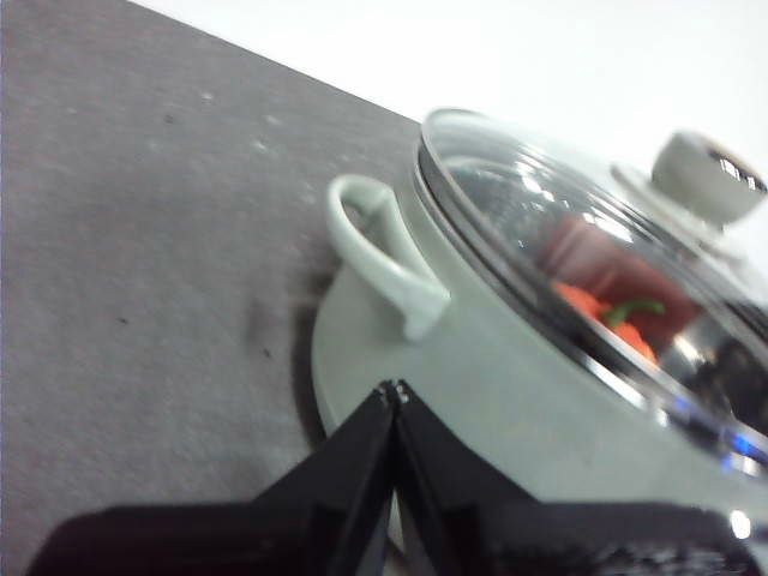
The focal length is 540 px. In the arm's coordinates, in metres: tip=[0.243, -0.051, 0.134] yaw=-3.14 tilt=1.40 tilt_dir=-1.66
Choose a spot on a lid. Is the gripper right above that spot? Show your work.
Lid: at (641, 305)
Going straight down, the gripper lands: below the picture
Gap right in the picture ≈ 0.147 m
Gap up in the picture ≈ 0.143 m
Picture right, in the arm's axes = (cos(yaw), sin(yaw)) = (cos(-3.14), sin(-3.14)) = (-1.000, -0.002)
Picture up, in the arm's axes = (-sin(yaw), cos(yaw)) = (0.002, -1.000)
Move = gap right × picture right + gap up × picture up = 0.147 × (-1.000, -0.002) + 0.143 × (0.002, -1.000) = (-0.147, -0.143) m
New position = tip + move = (0.243, -0.051) + (-0.147, -0.143) = (0.096, -0.194) m
Distance to move = √((-0.147)² + (-0.143)²) = 0.205 m
Lined up (within 0.02 m)? 0.205 ≥ 0.02, so no
